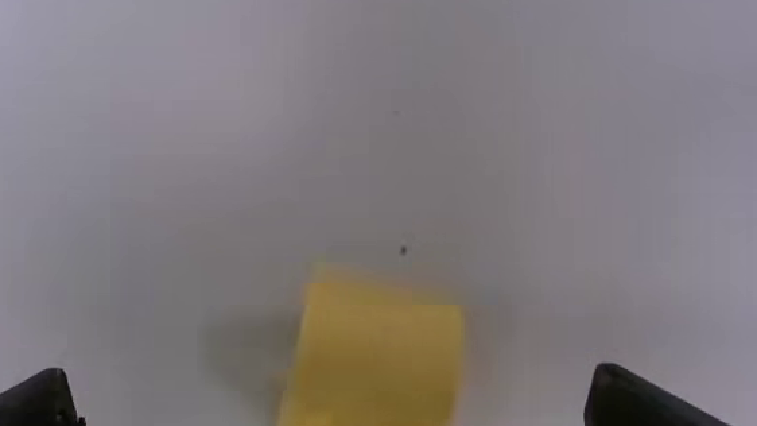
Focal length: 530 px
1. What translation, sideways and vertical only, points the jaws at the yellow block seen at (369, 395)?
0.3 inches right, 0.1 inches up
